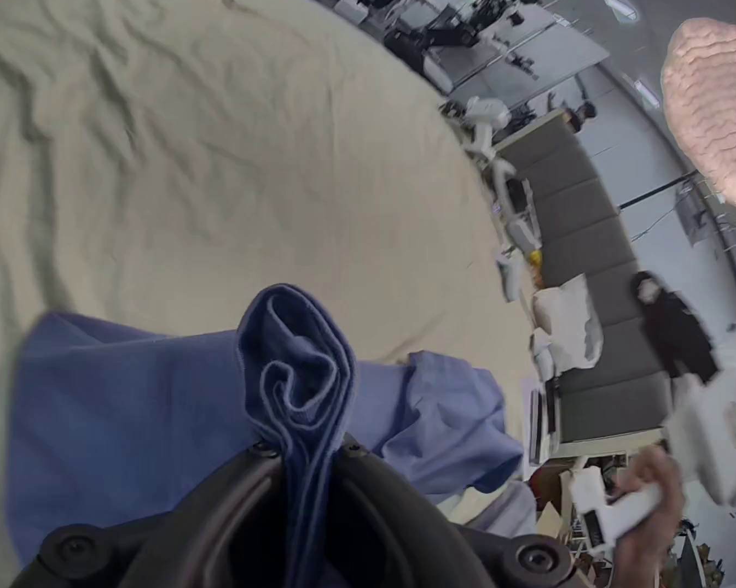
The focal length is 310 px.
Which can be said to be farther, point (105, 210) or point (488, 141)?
point (488, 141)

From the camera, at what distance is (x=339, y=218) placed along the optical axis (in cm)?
30.8

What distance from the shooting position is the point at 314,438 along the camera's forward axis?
90 mm

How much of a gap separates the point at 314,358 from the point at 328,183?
0.823 feet

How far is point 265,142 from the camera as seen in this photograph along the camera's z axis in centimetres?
26.7

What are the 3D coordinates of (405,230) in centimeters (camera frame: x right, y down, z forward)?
(4.9, -8.2, 39.7)

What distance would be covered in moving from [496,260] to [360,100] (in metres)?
0.426

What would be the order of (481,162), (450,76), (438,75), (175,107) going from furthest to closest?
(450,76) → (438,75) → (481,162) → (175,107)

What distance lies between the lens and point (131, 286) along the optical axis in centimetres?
14.7

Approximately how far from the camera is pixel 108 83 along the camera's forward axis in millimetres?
156

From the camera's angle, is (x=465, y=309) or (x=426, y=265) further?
(x=465, y=309)

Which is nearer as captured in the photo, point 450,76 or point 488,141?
point 488,141

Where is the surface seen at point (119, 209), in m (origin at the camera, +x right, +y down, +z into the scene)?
(-0.159, -0.057, 0.151)

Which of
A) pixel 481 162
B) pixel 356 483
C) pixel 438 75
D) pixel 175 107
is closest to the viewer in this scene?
pixel 356 483

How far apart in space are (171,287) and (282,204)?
0.128 m

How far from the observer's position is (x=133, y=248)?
15.4 centimetres

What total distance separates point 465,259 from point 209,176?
42.6cm

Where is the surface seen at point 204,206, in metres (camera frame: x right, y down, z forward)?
(-0.119, -0.066, 0.201)

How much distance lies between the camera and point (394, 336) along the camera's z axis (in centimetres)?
31.2

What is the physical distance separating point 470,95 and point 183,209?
139.96 inches

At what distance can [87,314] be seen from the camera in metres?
0.122

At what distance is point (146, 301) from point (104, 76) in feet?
0.708

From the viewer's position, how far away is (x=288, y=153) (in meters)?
0.286
